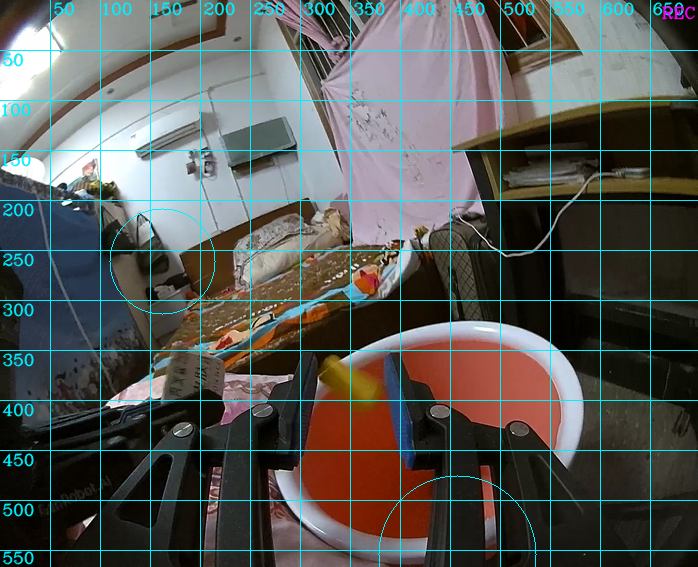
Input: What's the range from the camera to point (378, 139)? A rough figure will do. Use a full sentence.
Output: The distance between the lens and point (378, 139) is 1.30 metres.
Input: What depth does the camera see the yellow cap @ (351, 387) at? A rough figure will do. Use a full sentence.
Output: The camera's distance to the yellow cap @ (351, 387) comes out to 0.10 metres.
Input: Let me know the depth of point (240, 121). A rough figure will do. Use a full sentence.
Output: From where the picture was taken, point (240, 121) is about 2.25 metres away.
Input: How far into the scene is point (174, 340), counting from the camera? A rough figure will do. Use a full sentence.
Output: The estimated depth of point (174, 340) from the camera is 1.11 metres.
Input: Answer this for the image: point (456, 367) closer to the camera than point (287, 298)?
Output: Yes
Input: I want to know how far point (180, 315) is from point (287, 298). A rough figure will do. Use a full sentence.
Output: Taking depth into account, point (180, 315) and point (287, 298) are 1.33 metres apart.
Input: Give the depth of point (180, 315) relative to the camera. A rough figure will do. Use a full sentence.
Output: Looking through the camera, point (180, 315) is about 1.89 metres away.
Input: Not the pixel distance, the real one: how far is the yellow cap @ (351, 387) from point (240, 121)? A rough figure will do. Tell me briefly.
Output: Straight-line distance, the yellow cap @ (351, 387) to point (240, 121): 3.02 metres.
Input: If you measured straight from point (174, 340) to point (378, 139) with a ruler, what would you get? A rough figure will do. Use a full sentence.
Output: The real-world distance between point (174, 340) and point (378, 139) is approximately 1.50 metres.
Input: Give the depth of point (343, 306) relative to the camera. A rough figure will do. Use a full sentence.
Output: Looking through the camera, point (343, 306) is about 0.72 metres away.
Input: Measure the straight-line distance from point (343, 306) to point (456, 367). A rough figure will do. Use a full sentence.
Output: Measured point to point, point (343, 306) and point (456, 367) are 0.45 metres apart.
